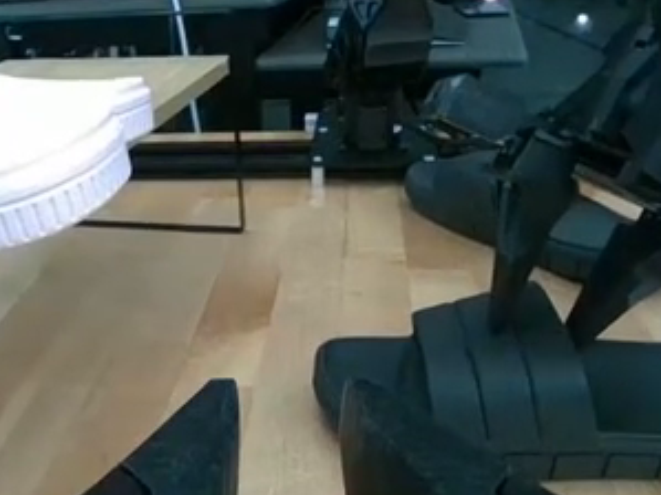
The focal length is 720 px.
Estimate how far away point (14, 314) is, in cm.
51.7
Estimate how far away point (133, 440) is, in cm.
38.0
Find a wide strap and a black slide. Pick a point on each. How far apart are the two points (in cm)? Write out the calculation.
Wide strap: at (509, 387), depth ≈ 32.2 cm
Black slide: at (615, 409), depth ≈ 32.8 cm
Difference in the image plane ≈ 5.3 cm
Depth difference = 32.8 − 32.2 = 0.6 cm
Total distance = √(difference in the image plane² + depth difference²) = √(5.3² + 0.6²) = 5.3 cm
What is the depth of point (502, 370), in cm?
32.6
